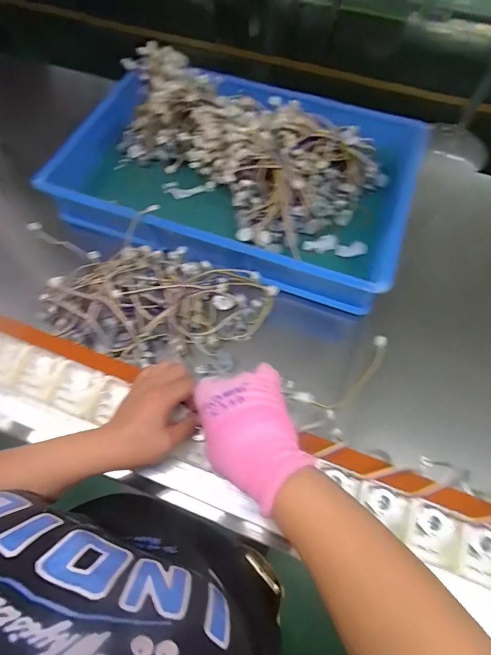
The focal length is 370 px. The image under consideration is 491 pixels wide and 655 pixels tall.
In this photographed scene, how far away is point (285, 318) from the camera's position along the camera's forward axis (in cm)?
66.2

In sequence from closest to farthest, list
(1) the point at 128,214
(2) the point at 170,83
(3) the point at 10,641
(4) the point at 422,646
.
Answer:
(3) the point at 10,641 → (4) the point at 422,646 → (1) the point at 128,214 → (2) the point at 170,83

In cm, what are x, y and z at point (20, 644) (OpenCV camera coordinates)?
(-11.4, 16.0, 18.5)

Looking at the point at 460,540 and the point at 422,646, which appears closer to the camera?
the point at 422,646

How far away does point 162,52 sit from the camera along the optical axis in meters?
0.745

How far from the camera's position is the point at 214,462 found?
0.302m

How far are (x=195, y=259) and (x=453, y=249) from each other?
0.623 meters

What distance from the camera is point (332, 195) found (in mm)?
683

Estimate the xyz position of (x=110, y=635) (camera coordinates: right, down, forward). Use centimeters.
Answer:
(-7.2, 16.4, 19.5)

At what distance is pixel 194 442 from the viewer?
392mm

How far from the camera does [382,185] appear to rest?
2.373 feet

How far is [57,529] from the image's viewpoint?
249 mm

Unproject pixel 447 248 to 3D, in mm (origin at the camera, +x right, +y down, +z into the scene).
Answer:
(476, -187, 865)

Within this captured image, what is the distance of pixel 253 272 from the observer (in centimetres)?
61.1

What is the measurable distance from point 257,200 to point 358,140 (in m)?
0.214

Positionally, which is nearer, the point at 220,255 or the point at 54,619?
the point at 54,619

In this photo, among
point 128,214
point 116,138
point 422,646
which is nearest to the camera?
point 422,646

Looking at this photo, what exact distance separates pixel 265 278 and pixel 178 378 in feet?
0.972

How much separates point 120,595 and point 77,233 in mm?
641

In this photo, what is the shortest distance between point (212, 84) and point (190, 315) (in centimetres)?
42.7

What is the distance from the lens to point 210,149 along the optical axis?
25.69 inches

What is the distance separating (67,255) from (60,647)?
2.086ft

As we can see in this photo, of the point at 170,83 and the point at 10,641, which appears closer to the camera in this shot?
the point at 10,641
